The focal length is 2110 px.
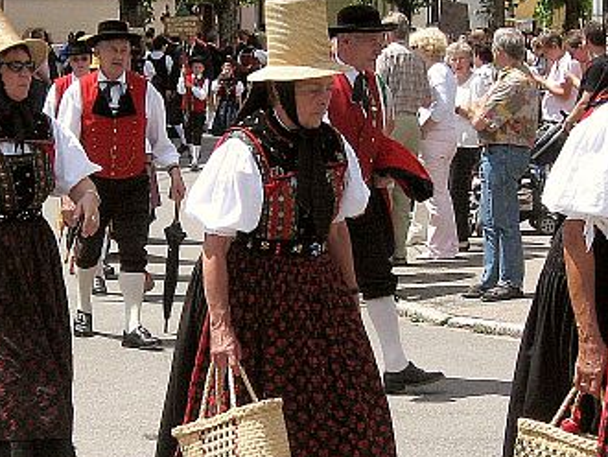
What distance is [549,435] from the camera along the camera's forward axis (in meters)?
5.85

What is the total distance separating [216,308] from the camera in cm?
676

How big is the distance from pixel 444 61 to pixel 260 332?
10.7m

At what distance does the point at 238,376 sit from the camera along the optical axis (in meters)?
6.76

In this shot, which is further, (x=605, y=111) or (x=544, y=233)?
(x=544, y=233)

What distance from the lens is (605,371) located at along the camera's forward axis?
19.2 feet

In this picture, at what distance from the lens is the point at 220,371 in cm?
678

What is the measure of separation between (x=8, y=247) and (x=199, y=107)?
25.5m

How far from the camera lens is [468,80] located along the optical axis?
18201mm

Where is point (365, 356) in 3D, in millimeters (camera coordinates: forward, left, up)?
(7011, -205, -425)

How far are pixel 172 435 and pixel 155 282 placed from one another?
883 centimetres

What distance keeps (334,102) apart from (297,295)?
10.4 feet

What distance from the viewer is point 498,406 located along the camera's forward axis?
10.2m

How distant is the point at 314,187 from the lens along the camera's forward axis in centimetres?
687

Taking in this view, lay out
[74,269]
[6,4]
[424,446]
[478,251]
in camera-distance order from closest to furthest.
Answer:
[424,446]
[74,269]
[478,251]
[6,4]

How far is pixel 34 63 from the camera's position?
8.12 m

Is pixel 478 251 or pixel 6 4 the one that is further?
pixel 6 4

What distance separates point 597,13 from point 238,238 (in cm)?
1923

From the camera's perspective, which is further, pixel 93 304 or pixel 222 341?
pixel 93 304

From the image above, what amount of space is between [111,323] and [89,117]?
1.60 m

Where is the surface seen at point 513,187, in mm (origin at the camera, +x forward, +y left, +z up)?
(14208, -1400, 277)

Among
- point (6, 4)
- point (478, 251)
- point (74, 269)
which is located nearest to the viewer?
point (74, 269)

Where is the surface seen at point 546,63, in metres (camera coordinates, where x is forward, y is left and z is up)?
(19.97, -2.27, 1.55)
